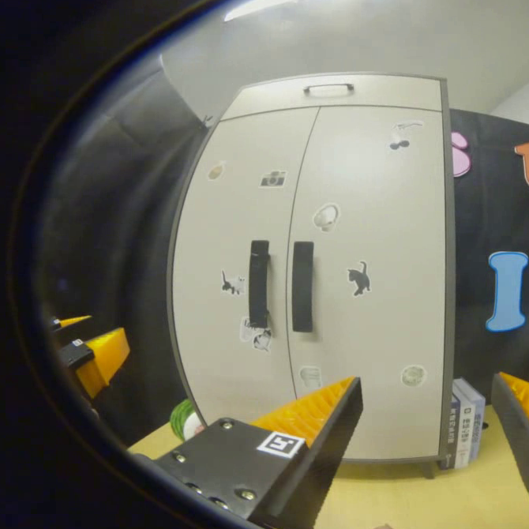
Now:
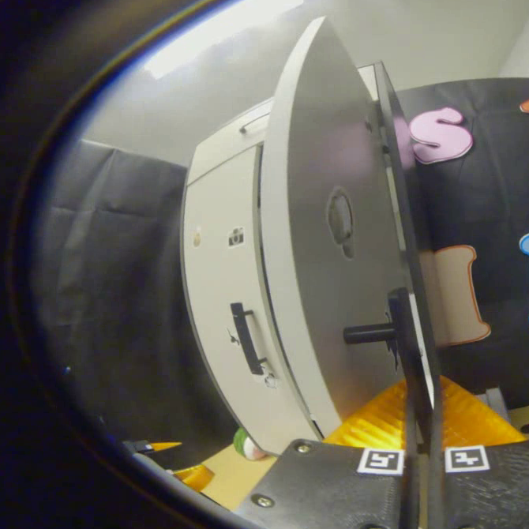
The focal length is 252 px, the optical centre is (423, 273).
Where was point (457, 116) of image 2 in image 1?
[463, 142]
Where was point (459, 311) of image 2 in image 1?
hidden
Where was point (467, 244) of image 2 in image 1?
hidden
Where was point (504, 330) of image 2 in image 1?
[464, 331]
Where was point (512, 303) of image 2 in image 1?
[473, 308]
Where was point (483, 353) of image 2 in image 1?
hidden
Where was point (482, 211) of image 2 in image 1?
[463, 227]
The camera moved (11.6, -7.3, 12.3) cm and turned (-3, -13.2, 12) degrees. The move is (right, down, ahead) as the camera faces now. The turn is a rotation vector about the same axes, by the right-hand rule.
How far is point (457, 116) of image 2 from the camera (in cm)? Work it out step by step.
Same point in image 1: (463, 142)
Lens distortion: too large to triangulate
Depth by eye ≈ 60.2 cm
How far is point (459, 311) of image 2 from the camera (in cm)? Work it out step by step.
Same point in image 1: hidden, so can't triangulate
Depth by eye ≈ 67.1 cm
